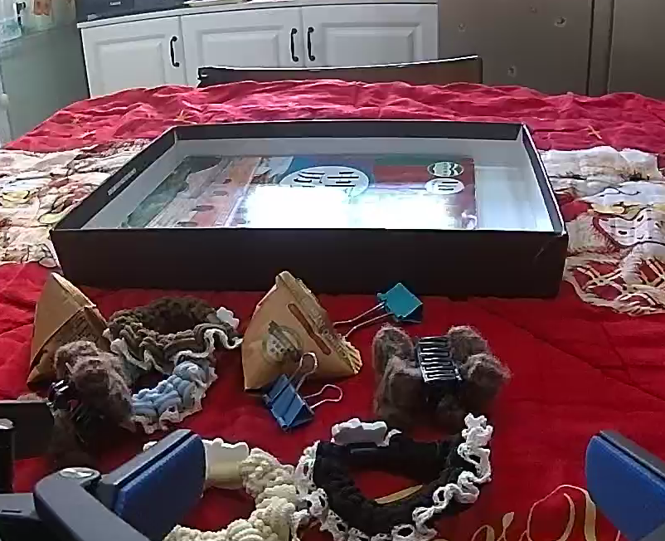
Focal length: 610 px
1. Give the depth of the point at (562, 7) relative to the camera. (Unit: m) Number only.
1.36
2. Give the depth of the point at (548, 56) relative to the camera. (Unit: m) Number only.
1.44
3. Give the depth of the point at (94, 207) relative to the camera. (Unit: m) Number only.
0.43
